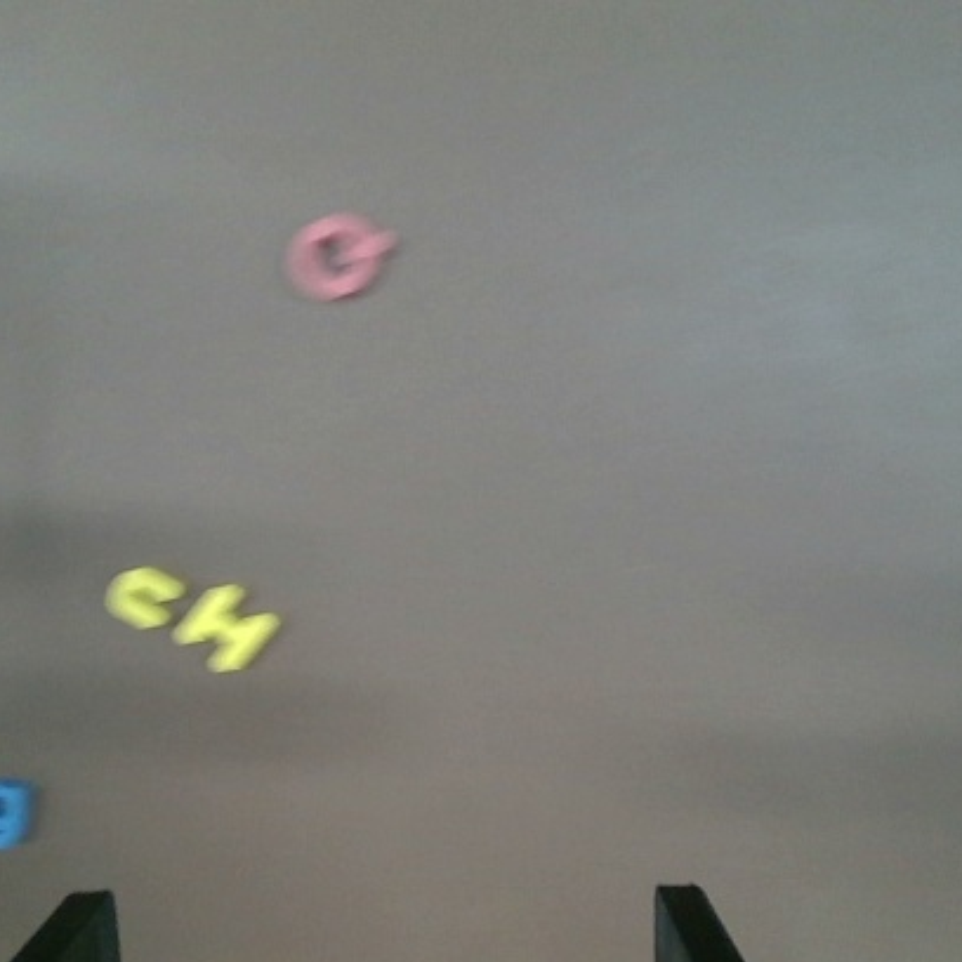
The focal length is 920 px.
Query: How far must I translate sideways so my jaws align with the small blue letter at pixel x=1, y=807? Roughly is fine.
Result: 8 inches to the left
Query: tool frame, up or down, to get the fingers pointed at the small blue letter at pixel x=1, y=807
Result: Down
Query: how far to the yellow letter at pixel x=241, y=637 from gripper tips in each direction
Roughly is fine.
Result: 3 inches to the left, then 0 inches up, then 10 inches forward
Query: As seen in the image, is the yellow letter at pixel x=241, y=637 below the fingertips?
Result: No
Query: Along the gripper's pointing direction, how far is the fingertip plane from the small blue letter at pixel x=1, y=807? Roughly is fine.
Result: Approximately 10 inches
